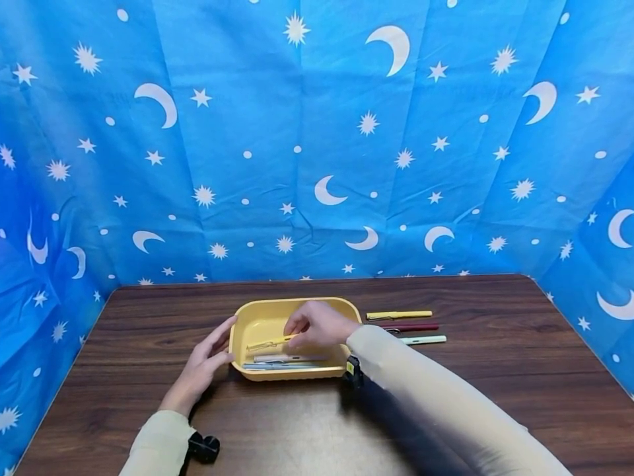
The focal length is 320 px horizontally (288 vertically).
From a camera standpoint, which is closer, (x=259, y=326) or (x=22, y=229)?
(x=22, y=229)

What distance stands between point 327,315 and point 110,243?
496 mm

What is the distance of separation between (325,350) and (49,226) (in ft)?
1.829

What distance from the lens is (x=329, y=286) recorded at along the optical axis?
77.6cm

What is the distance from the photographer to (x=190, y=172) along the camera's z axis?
570 mm

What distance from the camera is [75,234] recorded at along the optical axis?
60.9cm

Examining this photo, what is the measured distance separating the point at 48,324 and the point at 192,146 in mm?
394

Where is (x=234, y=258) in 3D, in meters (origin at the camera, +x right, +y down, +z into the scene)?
(-0.185, 0.051, 0.719)

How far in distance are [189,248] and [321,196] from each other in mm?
315

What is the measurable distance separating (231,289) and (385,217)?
394 millimetres

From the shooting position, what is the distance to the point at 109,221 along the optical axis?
636 millimetres

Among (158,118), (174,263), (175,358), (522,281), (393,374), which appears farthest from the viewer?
(522,281)

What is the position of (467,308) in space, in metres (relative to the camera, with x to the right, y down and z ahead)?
(0.324, 0.167, 0.724)

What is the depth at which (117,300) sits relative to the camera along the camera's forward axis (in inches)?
28.05

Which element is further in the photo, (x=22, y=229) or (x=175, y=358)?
(x=175, y=358)

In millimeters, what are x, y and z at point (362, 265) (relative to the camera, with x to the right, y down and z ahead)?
(105, 71, 765)

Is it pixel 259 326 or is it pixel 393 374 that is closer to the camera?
pixel 393 374

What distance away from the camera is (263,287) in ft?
2.533

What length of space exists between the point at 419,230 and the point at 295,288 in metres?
0.316

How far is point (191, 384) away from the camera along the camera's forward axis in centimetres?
50.0

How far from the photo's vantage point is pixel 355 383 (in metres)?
0.488

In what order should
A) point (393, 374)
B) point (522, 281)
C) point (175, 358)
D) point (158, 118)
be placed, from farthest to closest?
point (522, 281), point (175, 358), point (158, 118), point (393, 374)

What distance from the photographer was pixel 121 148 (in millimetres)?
542
